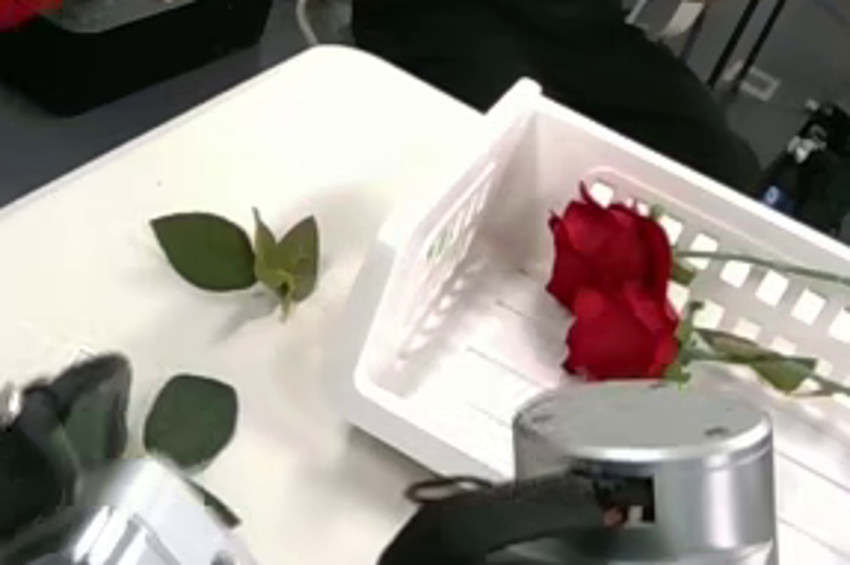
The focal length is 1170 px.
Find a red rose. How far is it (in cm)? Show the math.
Pixel: (629, 326)
Edges: (570, 332), (676, 332)
Apparent size = 676 - 570 = 106 px
Real size ≈ 6.1 cm
Distance = focal length · real size / apparent size = 1170 · 6.1 / 106 = 67.3 cm
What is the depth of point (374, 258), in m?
0.591
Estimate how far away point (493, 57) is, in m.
1.413
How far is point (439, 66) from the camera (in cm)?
142.5
